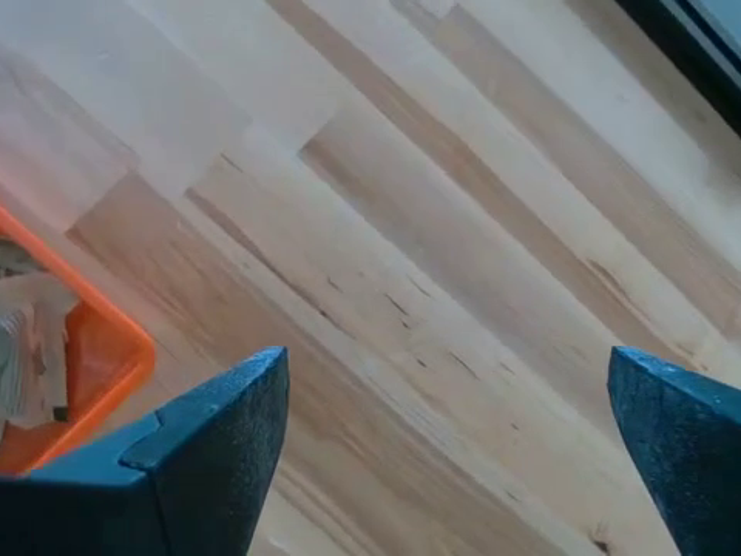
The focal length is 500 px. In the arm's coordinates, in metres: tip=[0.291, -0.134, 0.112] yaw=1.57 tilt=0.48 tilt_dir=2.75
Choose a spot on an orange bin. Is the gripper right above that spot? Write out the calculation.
Orange bin: pixel (108, 348)
Spot straight below the gripper: (379, 342)
Offset right in the picture ≈ -0.113 m
Offset up in the picture ≈ -0.001 m
Picture right, in the arm's axes = (cos(yaw), sin(yaw)) = (cos(1.57), sin(1.57)) = (0.001, 1.000)
Picture up, in the arm's axes = (-sin(yaw), cos(yaw)) = (-1.000, 0.001)
Move = offset right * picture right + offset up * picture up = -0.113 * (0.001, 1.000) + (-0.001) * (-1.000, 0.001) = (0.001, -0.113) m
Goal = tip + move = (0.291, -0.134) + (0.001, -0.113) = (0.292, -0.247) m
Length of the move = sqrt(0.001^2 + (-0.113)^2) = 0.113 m
Lined up (within 0.02 m)? 0.113 >= 0.02, so no
